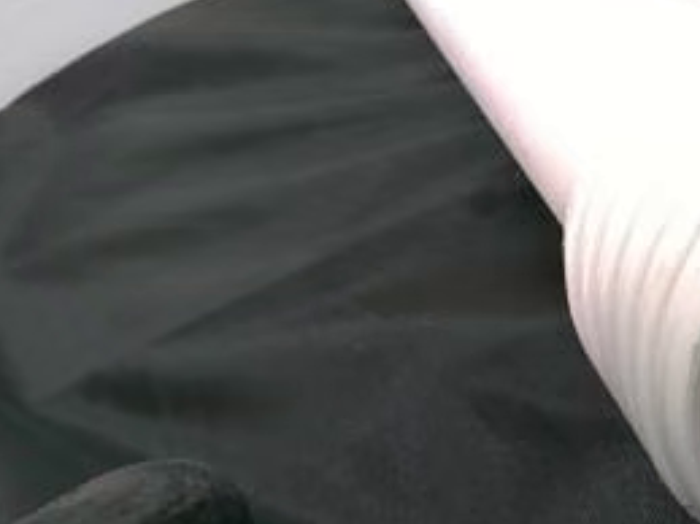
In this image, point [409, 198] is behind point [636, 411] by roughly 0.13 m.
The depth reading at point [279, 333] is 0.19 m.
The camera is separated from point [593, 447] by 0.13 m.
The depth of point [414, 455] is 0.15 m.
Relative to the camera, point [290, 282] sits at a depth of 0.21 m.
